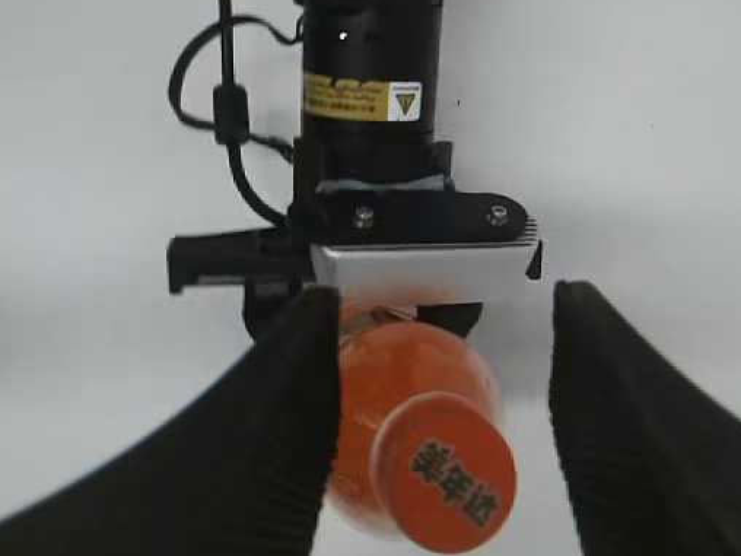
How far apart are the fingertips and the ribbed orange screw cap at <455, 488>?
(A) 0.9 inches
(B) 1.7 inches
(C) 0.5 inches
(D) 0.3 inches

(B) 1.7 inches

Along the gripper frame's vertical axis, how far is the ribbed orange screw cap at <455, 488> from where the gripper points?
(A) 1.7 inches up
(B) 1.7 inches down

(B) 1.7 inches down

